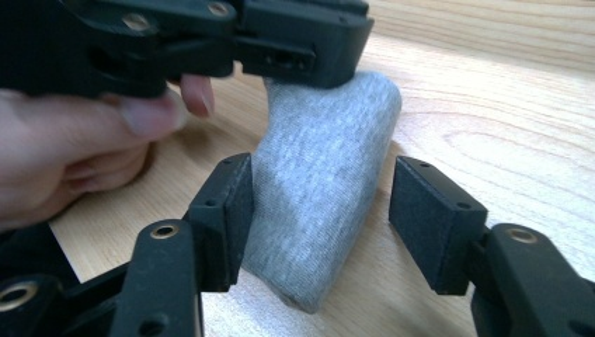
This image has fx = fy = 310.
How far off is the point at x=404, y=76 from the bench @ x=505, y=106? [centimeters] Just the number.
4.2
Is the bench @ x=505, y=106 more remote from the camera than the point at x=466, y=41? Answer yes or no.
No.
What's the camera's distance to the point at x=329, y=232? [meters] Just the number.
0.084
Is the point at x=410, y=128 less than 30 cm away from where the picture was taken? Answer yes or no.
Yes.
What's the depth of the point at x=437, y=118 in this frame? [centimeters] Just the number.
12.1
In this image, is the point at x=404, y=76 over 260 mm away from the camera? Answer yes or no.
No.
